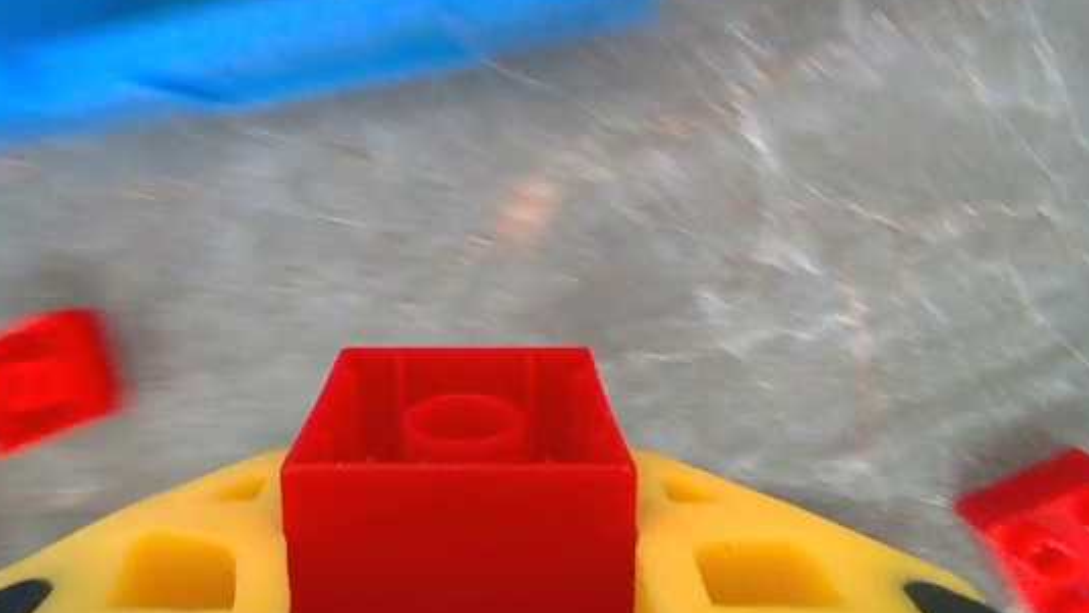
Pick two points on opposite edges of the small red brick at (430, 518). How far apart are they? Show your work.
Real size ≈ 2.9 cm
Endpoints: (283, 518), (636, 518)
Size in the image = 636 − 283 = 353 px
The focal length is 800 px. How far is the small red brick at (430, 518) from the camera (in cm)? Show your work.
Depth = focal length × real size ÷ size in the image = 800 × 2.9 ÷ 353 = 6.6 cm
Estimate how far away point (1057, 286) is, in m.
0.186
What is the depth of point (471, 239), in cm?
21.4
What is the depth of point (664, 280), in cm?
20.3
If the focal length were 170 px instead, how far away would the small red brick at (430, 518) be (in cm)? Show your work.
Depth = focal length × real size ÷ size in the image = 170 × 2.9 ÷ 353 = 1.4 cm
